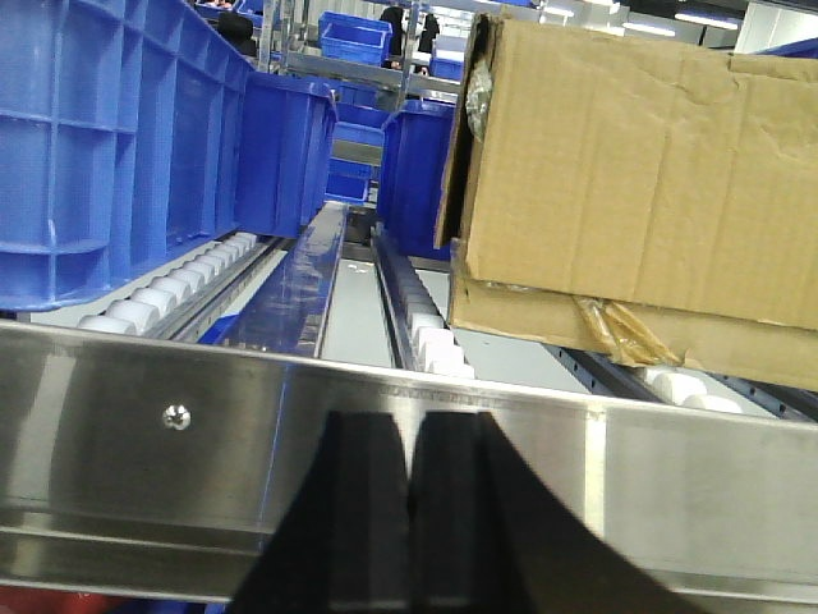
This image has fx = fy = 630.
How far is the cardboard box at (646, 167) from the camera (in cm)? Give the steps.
Actual size ~ 20.0 cm
Endpoints: (619, 361), (664, 42)
Size in pixels = sqrt((664 - 619)**2 + (361 - 42)**2) = 322 px
Depth = focal length * actual size / size in pixels = 630 * 20.0 / 322 = 39.1 cm
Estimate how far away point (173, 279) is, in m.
0.430
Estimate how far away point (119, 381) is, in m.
0.221
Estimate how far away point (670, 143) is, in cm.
39.6
